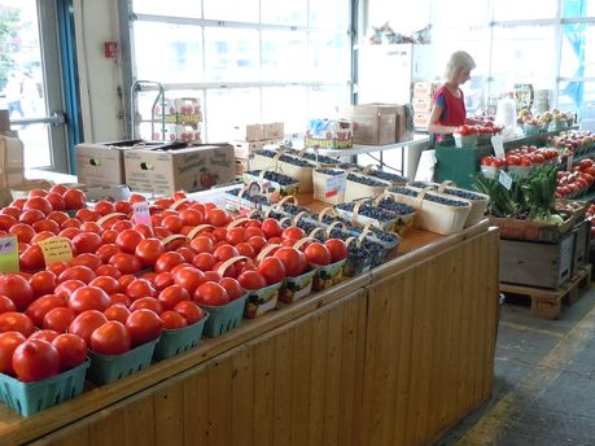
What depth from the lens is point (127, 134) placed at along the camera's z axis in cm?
728

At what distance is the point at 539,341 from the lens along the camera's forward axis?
14.2 feet

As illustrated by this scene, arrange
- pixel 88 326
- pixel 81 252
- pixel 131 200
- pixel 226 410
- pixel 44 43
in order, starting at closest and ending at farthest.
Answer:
pixel 88 326 → pixel 226 410 → pixel 81 252 → pixel 131 200 → pixel 44 43

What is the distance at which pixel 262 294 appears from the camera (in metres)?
2.05

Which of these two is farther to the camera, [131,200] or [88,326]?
[131,200]

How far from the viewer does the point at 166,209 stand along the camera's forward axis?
2872mm

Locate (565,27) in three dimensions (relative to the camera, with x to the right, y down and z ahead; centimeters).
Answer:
(372, -271, 980)

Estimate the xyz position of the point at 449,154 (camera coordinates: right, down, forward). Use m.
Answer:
(1.28, -0.58, 5.97)

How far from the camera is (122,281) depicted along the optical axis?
6.58 ft

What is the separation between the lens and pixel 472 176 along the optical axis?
572cm

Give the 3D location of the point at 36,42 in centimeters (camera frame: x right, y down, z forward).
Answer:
(-245, -170, 671)

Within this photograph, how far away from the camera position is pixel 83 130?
22.7 feet

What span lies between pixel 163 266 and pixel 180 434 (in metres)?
0.53

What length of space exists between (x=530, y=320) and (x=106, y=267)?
134 inches

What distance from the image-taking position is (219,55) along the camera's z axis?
899 centimetres

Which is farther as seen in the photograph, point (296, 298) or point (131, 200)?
point (131, 200)

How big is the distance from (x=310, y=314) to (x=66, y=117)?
5.39 m

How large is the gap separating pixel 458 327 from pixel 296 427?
119cm

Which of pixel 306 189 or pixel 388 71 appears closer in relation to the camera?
pixel 306 189

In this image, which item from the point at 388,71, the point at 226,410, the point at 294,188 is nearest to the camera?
the point at 226,410

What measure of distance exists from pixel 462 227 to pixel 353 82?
8.43 metres

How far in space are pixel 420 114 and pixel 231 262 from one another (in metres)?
8.11

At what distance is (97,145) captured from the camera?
4.28 meters
